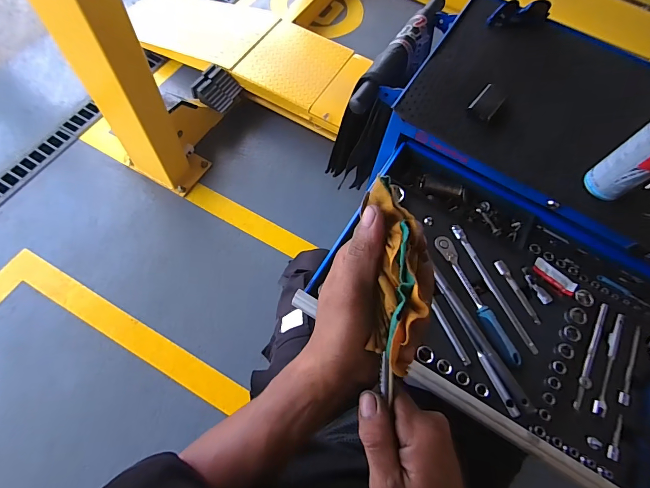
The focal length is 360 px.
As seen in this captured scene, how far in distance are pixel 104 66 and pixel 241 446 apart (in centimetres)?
121.8

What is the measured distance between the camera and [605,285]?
2.112 ft

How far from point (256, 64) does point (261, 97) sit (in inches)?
6.91

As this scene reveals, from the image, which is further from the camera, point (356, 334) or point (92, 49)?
point (92, 49)

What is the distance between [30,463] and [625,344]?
171.1 cm

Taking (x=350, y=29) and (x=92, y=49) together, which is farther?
(x=350, y=29)

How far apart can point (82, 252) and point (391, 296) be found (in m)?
1.640

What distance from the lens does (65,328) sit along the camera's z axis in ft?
4.455

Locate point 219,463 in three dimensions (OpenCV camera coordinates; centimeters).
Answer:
(-10.2, 21.2, 34.4)

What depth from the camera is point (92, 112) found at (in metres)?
1.851

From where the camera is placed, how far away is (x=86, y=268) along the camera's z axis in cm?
146.4

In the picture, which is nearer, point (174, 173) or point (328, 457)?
point (328, 457)

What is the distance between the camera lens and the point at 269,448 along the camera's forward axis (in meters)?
0.325

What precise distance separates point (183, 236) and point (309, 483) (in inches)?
55.11

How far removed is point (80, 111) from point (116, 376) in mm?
1365

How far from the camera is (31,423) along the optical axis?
1.237 metres

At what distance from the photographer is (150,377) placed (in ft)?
4.297

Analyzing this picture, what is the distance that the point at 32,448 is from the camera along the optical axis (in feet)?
3.972

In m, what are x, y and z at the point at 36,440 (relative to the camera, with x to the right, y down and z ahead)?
(-0.989, 0.675, 1.220)

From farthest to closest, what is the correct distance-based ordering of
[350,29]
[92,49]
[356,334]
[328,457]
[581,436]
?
[350,29] → [92,49] → [581,436] → [328,457] → [356,334]

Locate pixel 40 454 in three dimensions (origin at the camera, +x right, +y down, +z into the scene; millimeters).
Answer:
(-966, 713, 1206)

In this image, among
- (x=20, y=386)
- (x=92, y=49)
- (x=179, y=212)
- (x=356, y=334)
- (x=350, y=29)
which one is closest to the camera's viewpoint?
(x=356, y=334)

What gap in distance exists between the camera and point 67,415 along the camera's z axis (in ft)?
4.088
